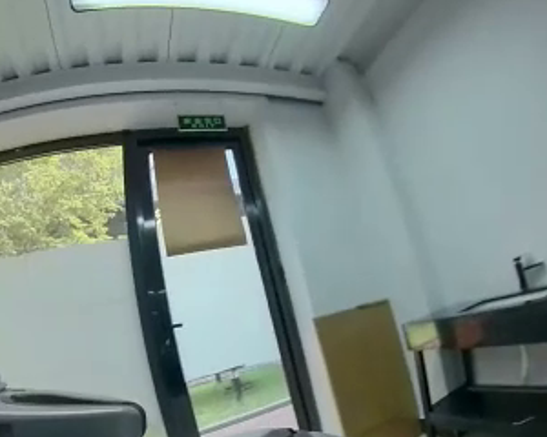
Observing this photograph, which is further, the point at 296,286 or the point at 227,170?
the point at 227,170

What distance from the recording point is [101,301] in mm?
1572

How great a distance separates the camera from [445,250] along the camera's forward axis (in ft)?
5.29

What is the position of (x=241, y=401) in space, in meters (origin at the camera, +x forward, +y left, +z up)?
(1.556, 0.234, -1.197)

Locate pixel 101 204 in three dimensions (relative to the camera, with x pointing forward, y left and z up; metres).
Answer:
(1.828, 1.202, 0.142)

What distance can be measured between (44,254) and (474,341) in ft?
8.22

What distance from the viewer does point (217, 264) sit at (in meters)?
1.93

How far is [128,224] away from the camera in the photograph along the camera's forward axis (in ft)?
6.00

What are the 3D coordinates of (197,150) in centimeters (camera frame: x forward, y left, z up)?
(227.3, 60.8, 56.4)

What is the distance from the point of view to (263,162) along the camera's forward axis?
86.94 inches

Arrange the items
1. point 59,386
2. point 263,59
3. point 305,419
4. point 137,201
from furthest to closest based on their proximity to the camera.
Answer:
1. point 263,59
2. point 137,201
3. point 305,419
4. point 59,386

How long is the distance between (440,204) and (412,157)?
1.331 ft

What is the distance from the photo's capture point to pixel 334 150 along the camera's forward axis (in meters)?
2.29

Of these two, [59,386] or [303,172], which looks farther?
[303,172]

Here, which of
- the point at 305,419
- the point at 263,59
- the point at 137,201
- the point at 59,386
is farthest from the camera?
the point at 263,59

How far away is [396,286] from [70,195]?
2.38 meters

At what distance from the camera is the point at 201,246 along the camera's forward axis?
1943mm

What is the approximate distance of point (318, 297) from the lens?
5.481ft

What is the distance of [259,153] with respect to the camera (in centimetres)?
227.6

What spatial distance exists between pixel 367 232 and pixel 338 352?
93.9 cm

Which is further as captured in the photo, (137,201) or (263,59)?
(263,59)

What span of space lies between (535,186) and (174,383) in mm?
2340

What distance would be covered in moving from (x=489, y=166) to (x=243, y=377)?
2.02 meters
